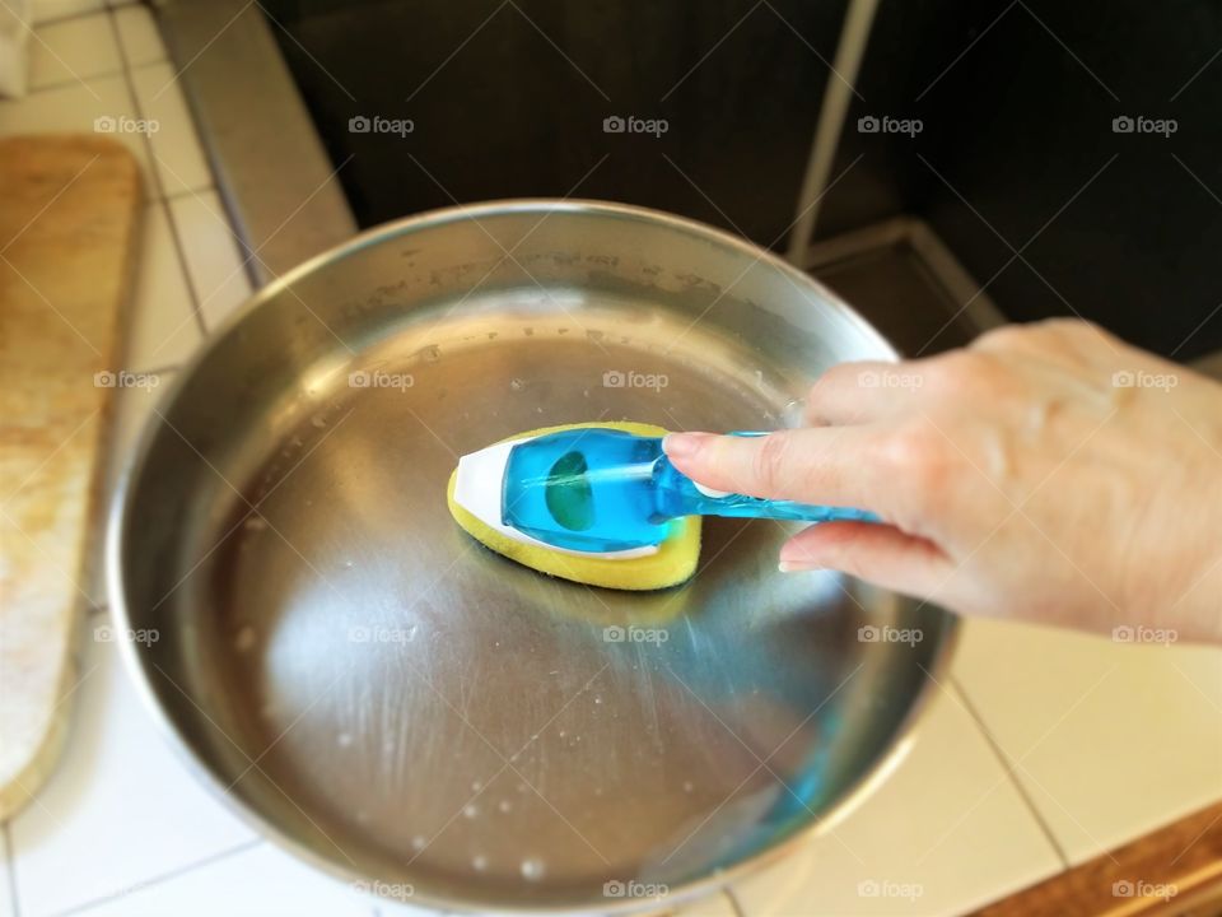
Question: Quick one: depth of the yellow sponge at [596, 567]? Report lengths in cm. No need to be exact. Return JSON.
Answer: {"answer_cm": 52}

Question: How far do you reckon the spot at pixel [213, 199] is from the yellow sponge at [596, 567]? Report lengths in cm. No need to be exact. Return JSON.
Answer: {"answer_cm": 24}

Question: Let me know the depth of the spot at pixel [213, 199]. Report lengths in cm. No need to be exact. Return JSON.
Answer: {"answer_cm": 62}

Question: Work out how far the spot at pixel [992, 3] is from the camera's viewpoint. Report lengths in cm. No need to be exact. Return JSON.
Answer: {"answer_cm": 76}

Question: Tell me the distance between the spot at pixel [336, 398] and the spot at pixel [325, 204]. Report lengths in cm. No need to be exact. Return JSON.
Answer: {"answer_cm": 8}

